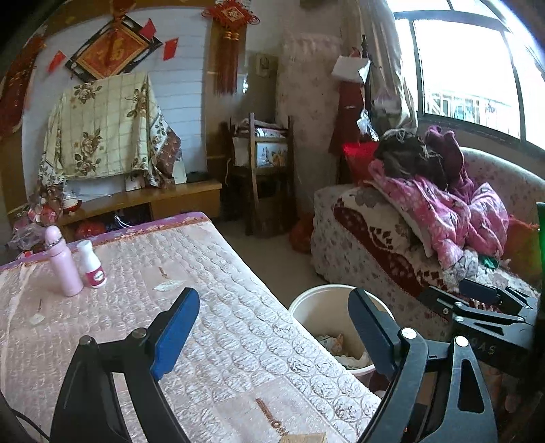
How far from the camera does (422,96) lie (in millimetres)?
1085

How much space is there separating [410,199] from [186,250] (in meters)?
0.74

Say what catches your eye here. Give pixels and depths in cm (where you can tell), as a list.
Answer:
- pink bottle [61, 265]
- smaller scrap [36, 319]
- pale wrapper scrap [169, 284]: 39.6 cm
- bin [320, 288]: 51.9 cm
- white bottle [90, 264]

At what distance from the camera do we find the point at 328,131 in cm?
150.7

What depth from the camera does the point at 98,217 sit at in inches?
44.63

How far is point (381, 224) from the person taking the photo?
69.1cm

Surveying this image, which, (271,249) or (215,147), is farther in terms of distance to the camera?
(215,147)

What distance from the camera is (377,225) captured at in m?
0.70

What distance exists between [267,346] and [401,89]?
5.614 ft

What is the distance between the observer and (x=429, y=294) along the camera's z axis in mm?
141

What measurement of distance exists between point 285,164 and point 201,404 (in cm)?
157.4

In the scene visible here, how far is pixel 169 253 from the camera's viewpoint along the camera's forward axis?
1.670ft

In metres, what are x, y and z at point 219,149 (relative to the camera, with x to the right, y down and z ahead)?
(-0.453, -0.728, 1.673)

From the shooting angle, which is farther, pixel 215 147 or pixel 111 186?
pixel 215 147

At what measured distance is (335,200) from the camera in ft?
2.82

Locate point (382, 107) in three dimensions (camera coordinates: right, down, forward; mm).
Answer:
(787, -906, 1143)

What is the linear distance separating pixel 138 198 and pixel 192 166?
1.845 ft

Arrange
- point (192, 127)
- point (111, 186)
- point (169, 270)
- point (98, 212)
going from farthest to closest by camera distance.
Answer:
point (192, 127), point (111, 186), point (98, 212), point (169, 270)
